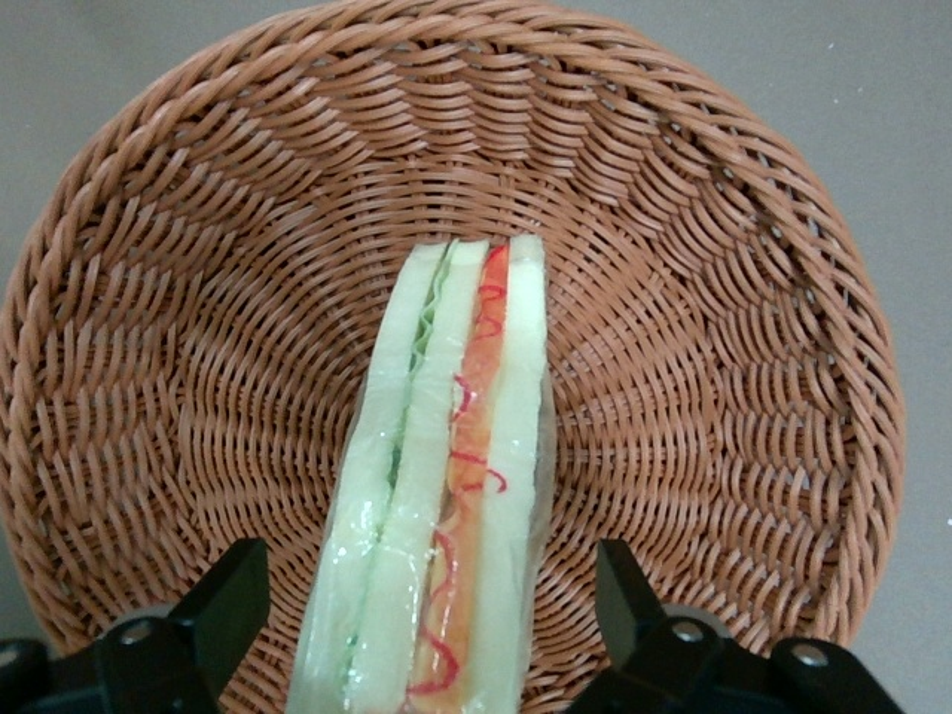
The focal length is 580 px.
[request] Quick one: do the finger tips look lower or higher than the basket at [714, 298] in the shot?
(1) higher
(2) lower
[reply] 2
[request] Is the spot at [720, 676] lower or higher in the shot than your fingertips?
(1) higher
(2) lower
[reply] 2
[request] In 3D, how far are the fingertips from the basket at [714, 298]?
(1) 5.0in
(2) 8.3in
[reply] 1
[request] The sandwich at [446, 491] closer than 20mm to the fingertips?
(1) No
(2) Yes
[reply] 1
